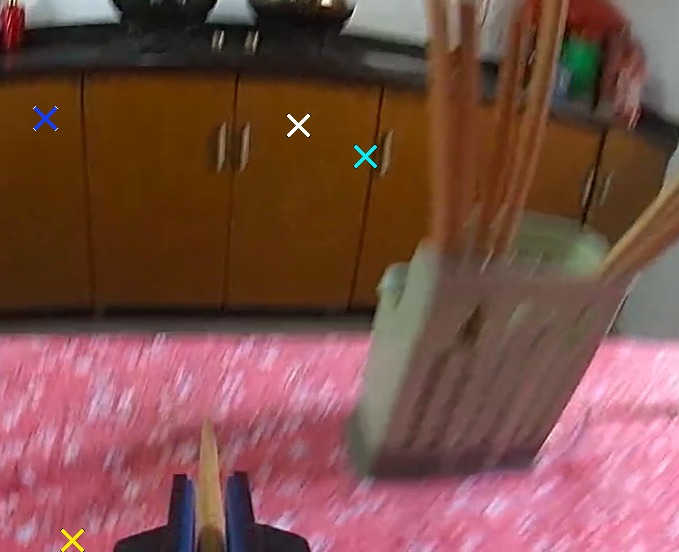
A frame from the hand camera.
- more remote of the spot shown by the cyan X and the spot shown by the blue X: The spot shown by the cyan X.
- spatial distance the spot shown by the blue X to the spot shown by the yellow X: 1.21 m.
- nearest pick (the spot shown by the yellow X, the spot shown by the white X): The spot shown by the yellow X.
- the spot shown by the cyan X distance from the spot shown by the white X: 0.20 m.
